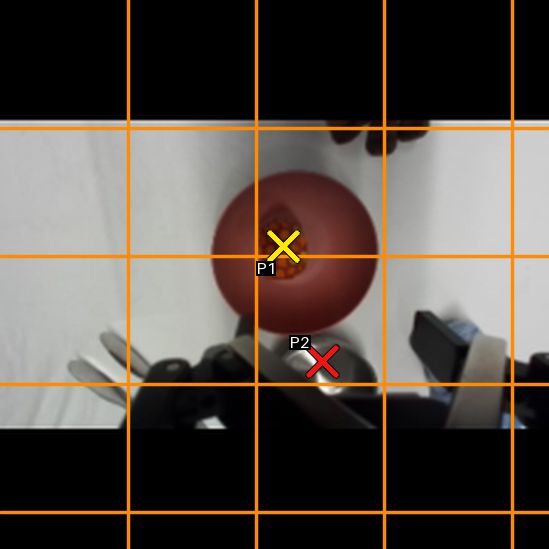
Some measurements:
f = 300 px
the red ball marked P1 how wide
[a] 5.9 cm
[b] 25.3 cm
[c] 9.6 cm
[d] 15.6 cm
a

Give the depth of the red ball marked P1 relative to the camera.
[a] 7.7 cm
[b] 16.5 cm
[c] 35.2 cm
c

